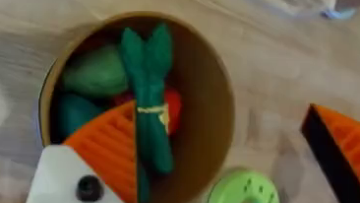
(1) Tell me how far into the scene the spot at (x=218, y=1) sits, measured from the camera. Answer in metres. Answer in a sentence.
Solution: Relative to the camera, the spot at (x=218, y=1) sits at a depth of 0.38 m.
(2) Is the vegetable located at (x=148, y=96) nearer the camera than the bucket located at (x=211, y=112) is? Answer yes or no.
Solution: yes
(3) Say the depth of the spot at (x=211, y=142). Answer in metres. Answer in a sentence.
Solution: The spot at (x=211, y=142) lies at roughly 0.28 m from the camera.
